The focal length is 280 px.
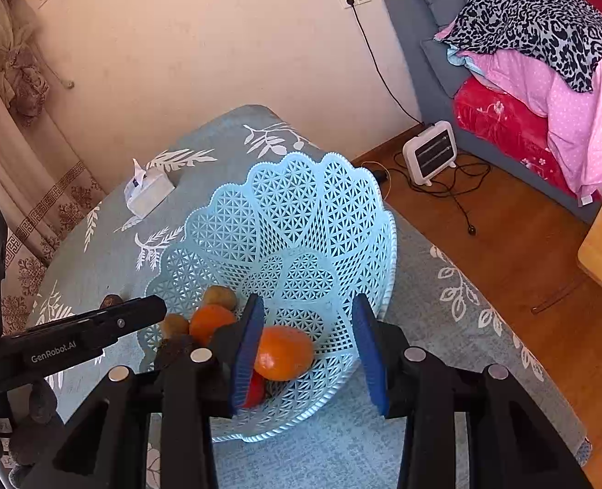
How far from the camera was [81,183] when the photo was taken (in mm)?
1019

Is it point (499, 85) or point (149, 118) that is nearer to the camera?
point (499, 85)

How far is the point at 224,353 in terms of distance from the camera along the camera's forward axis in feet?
0.274

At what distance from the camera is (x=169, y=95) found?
104.0 centimetres

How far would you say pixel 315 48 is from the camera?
3.648 ft

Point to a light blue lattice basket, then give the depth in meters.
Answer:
(290, 201), 0.247 meters

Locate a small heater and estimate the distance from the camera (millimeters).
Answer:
(430, 153), 1203 millimeters

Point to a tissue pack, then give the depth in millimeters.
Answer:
[148, 190], 464 millimeters

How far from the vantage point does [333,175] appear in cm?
20.5

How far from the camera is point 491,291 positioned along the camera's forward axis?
0.825 metres

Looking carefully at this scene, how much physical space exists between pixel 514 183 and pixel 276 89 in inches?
47.71

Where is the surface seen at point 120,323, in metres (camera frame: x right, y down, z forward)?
(-0.108, 0.049, 0.140)

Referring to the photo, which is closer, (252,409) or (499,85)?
(252,409)

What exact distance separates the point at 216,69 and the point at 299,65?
391mm

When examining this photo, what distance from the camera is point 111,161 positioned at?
3.614 ft

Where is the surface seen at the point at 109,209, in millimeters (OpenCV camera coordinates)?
(-485, -82, 593)

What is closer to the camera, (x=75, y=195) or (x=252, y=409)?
(x=252, y=409)

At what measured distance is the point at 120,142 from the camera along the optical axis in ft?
3.512

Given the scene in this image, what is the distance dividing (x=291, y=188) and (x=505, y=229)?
3.569 ft

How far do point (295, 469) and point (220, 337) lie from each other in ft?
0.335
